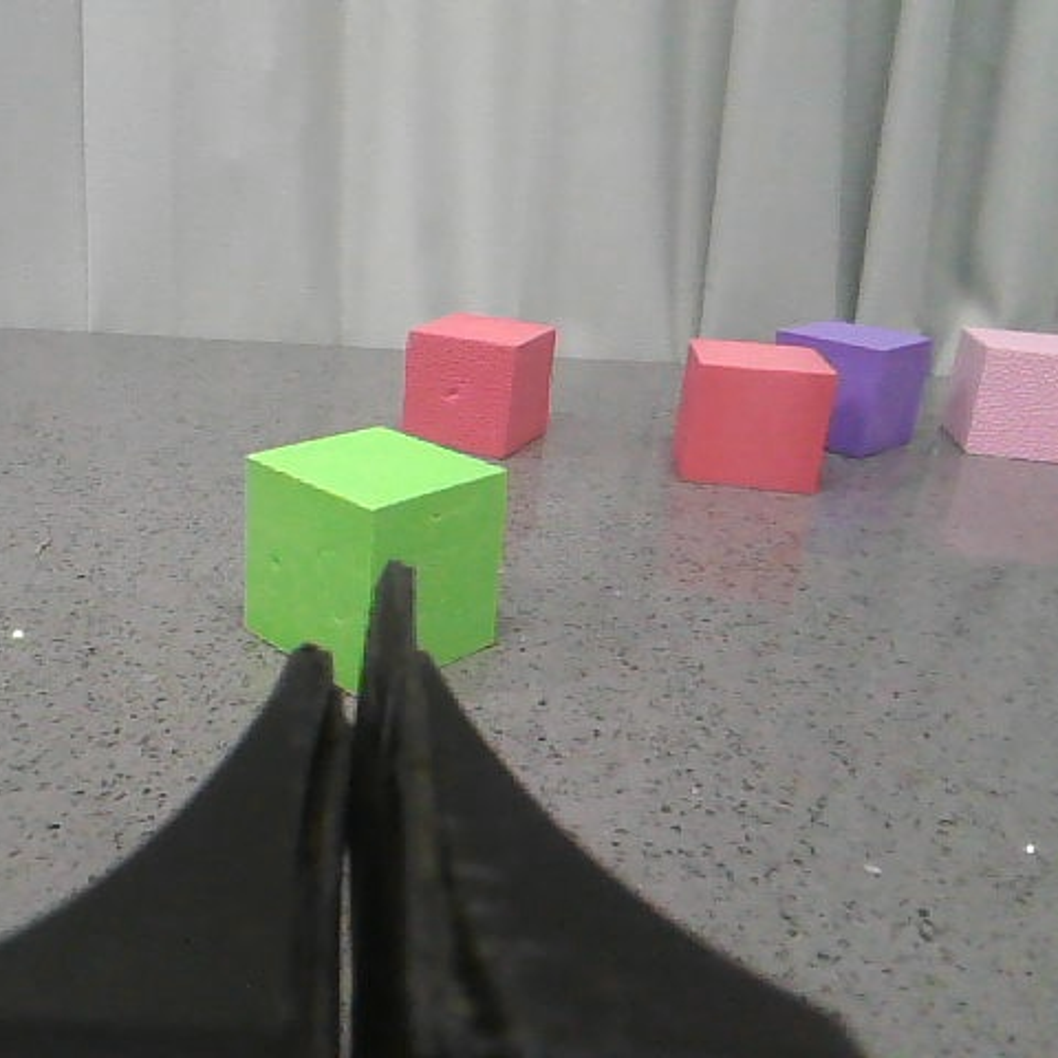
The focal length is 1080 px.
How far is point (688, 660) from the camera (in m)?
0.359
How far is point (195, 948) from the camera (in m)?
0.059
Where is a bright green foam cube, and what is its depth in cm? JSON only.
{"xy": [342, 505], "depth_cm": 31.3}
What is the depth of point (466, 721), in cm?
9.7
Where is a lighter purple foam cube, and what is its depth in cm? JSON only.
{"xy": [882, 364], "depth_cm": 56.4}
